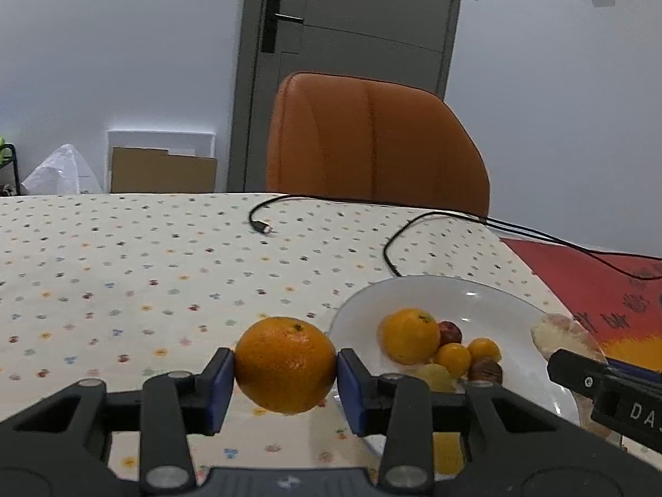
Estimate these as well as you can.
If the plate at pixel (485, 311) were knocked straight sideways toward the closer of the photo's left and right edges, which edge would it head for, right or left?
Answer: right
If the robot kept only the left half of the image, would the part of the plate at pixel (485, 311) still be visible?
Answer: no
